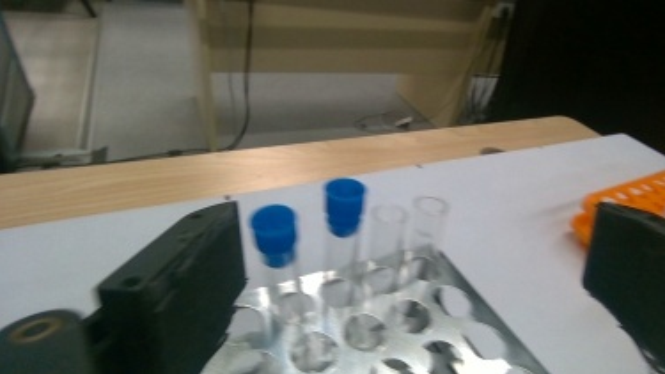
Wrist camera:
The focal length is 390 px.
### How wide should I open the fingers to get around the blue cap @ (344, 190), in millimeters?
13 mm

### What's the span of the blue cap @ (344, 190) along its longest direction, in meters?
0.022 m

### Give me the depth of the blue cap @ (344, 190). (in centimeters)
14.6 cm

